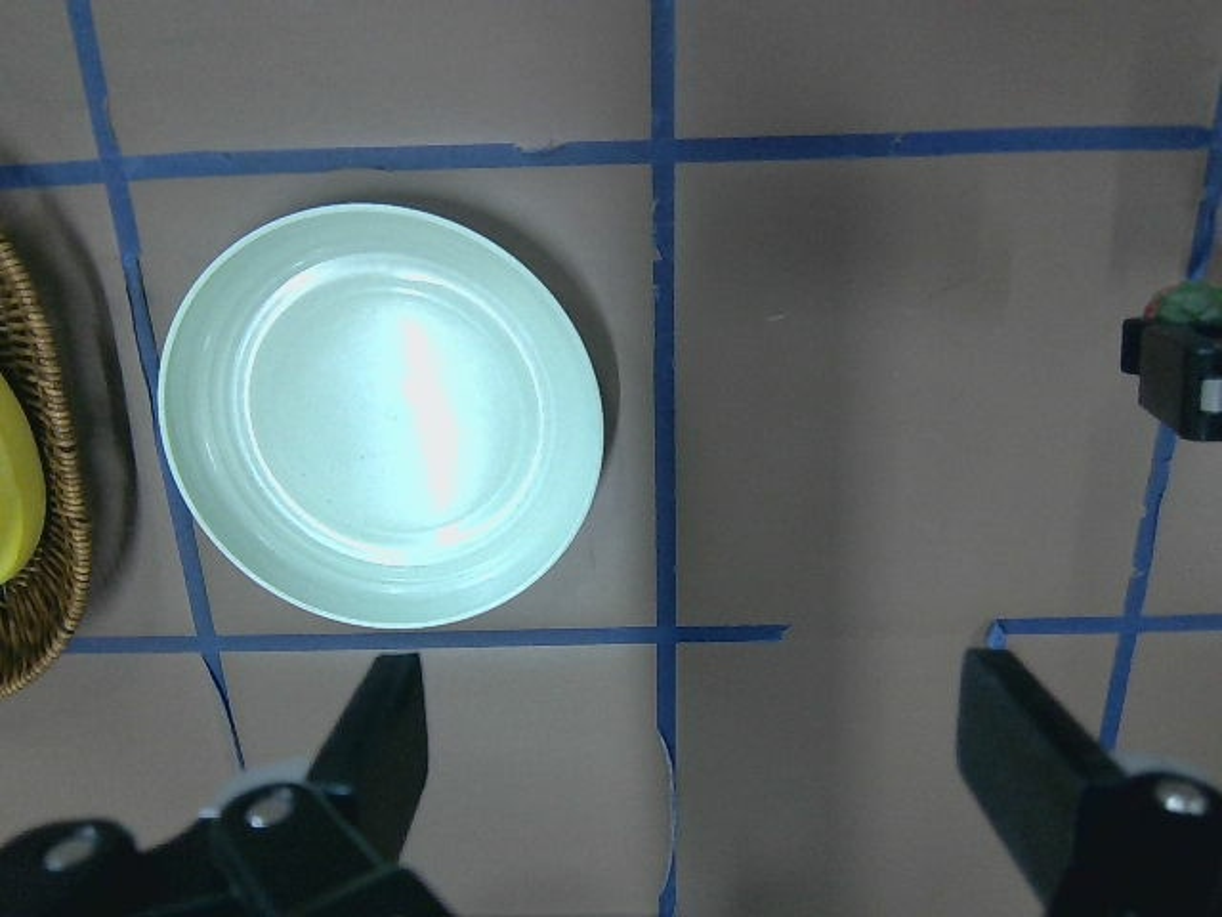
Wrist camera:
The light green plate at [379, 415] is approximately eight inches in width.
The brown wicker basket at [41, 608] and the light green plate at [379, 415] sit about eight inches from each other.
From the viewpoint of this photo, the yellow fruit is sixteen inches away.
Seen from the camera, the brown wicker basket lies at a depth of seventeen inches.
